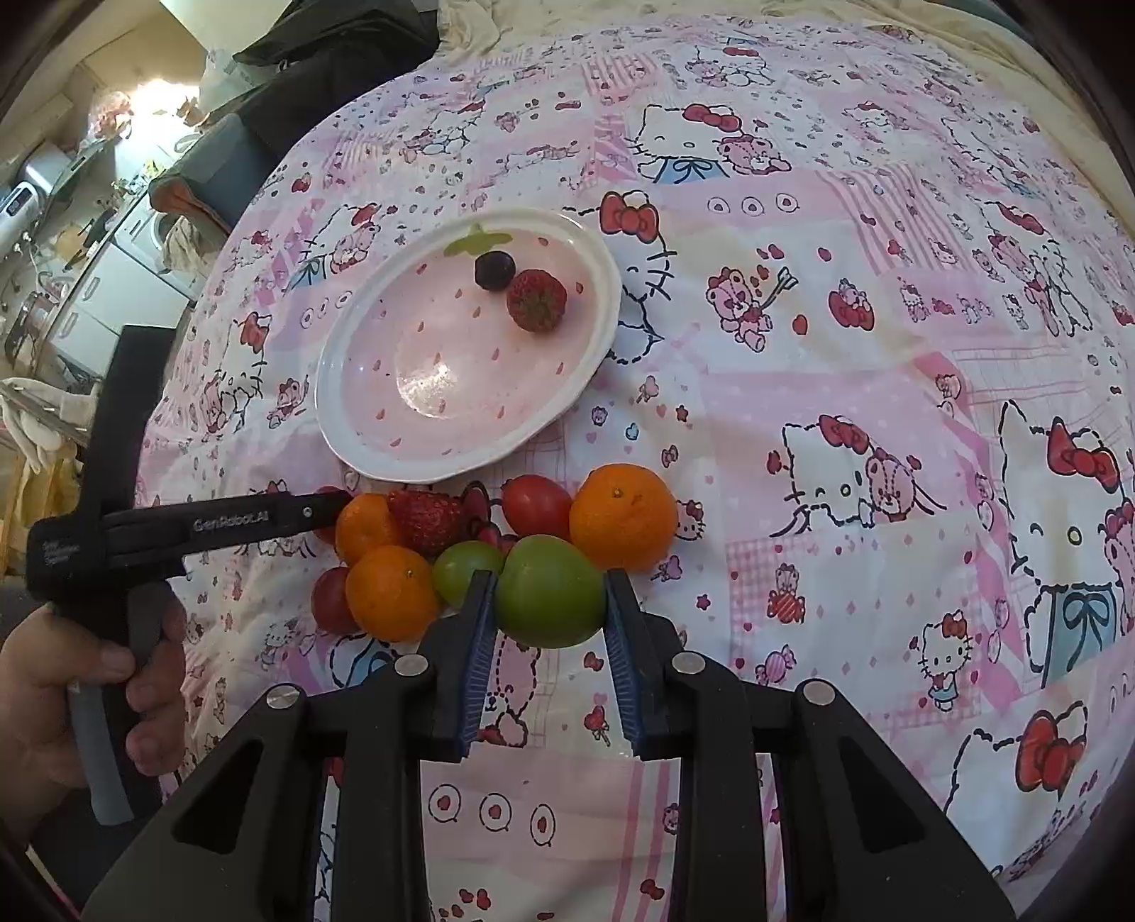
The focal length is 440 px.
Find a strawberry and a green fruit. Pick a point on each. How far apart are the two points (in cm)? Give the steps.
Strawberry: pixel (538, 299), depth ≈ 22.4 cm
Green fruit: pixel (550, 590), depth ≈ 11.2 cm
Gap in the image plane ≈ 12.4 cm
Depth gap = 22.4 - 11.2 = 11.2 cm
Straight-line distance = √(gap in the image plane² + depth gap²) = √(12.4² + 11.2²) = 16.7 cm
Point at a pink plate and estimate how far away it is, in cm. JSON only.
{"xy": [431, 385], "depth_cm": 25.9}
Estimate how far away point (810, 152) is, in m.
0.208
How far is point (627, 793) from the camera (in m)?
0.124
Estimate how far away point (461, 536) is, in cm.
20.1
